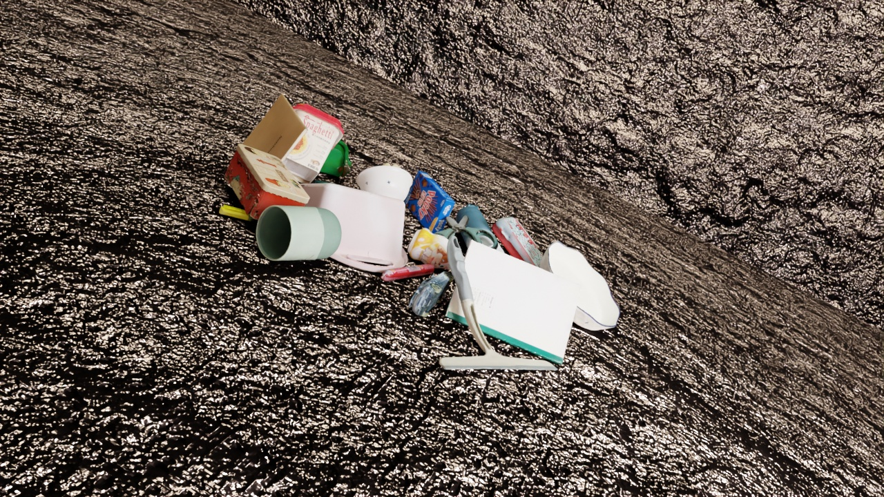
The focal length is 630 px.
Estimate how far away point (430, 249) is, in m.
1.138
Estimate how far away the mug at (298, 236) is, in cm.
97.1
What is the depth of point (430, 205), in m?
1.382
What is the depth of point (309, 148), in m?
1.212
